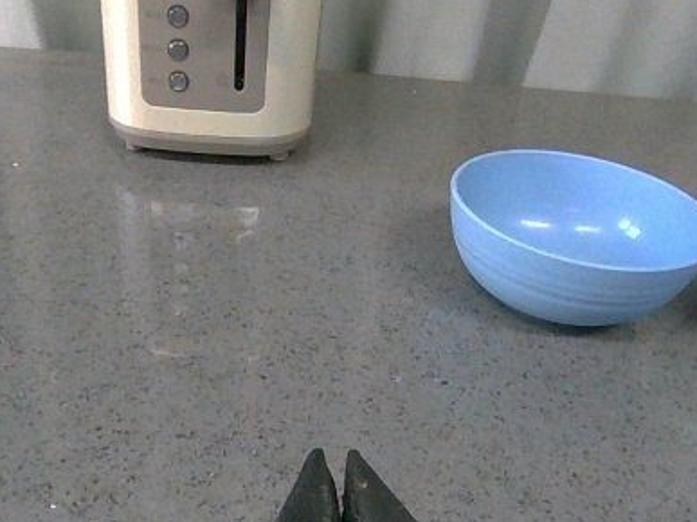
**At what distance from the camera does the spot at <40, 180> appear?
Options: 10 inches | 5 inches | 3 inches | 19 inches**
19 inches

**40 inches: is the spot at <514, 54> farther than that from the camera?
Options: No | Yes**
No

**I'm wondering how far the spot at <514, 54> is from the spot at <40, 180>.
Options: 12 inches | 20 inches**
20 inches

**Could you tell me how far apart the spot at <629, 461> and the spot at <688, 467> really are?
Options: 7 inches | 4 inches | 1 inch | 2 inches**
1 inch

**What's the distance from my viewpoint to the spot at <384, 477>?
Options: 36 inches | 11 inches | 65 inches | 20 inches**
11 inches

